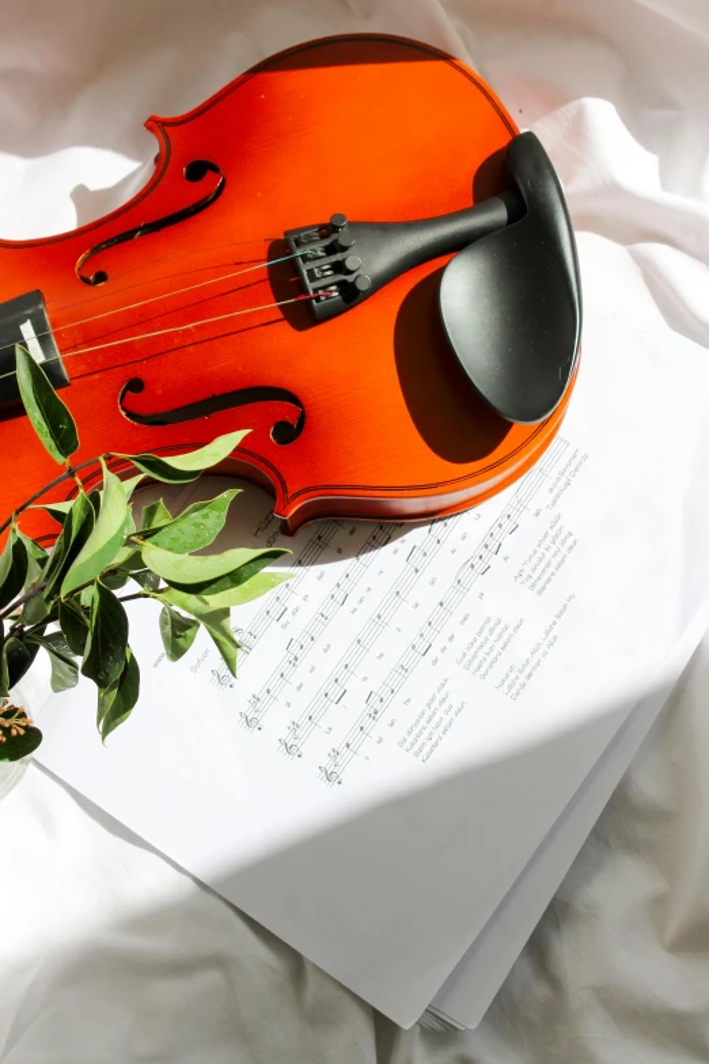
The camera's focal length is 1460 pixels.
How much jaw opening does the black chin rest require?
approximately 60mm
So how long's the black chin rest?
approximately 124mm
How long is the f-hole at (217, 405) from one end to the other?
approximately 81mm
Camera-to-f-hole at (217, 405) range?
approximately 637mm
